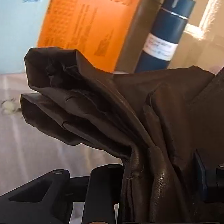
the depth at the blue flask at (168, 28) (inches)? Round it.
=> 17
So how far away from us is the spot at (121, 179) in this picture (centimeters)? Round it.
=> 10
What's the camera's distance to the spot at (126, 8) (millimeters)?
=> 444
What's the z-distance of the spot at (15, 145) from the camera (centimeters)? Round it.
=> 23
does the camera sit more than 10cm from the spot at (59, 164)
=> Yes
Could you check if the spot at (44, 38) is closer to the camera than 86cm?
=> Yes
